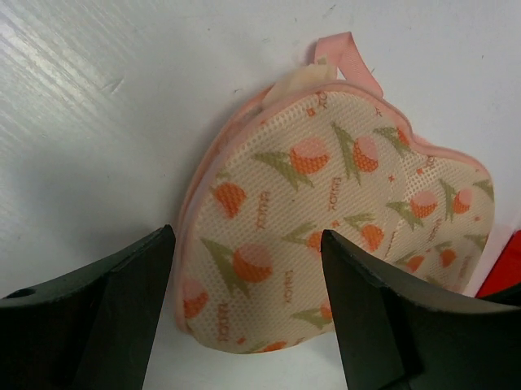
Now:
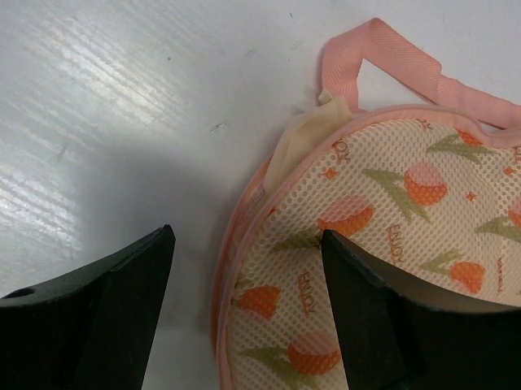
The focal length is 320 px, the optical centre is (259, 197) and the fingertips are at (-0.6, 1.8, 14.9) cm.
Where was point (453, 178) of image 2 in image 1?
[384, 159]
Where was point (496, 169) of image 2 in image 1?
[412, 166]
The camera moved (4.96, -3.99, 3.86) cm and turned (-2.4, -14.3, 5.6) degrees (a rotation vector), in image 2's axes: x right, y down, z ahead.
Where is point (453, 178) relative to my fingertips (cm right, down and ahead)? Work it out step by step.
Same point in image 1: (384, 159)
Lens distortion: small
Without the rotation = (384, 159) rotated by (2.4, 14.3, -5.6) degrees = (484, 121)
Shift in y = 121 - 178 = -57 px
Pixels from centre = 121 - 197 = -76 px
Depth = (focal length * move down - pixels from centre * move ahead) / shift = (320 * (-3.99) - (-76) * 3.86) / (-57) = (-1276.8 - (-293.36)) / (-57) = -983.44 / (-57) = 17.3 cm
Right of the camera = (x - centre x) * depth / focal length = (453 - 259) * 17.3 / 320 = 10.5 cm
Down from the camera = (y - centre y) * depth / focal length = (178 - 197) * 17.3 / 320 = -1.0 cm
Offset = (right, down, depth) - fingertips = (10.5, -1.0, 17.3) - (-0.6, 1.8, 14.9) = (11.1, -2.8, 2.4) cm
Would closing now pinch that exact spot? no
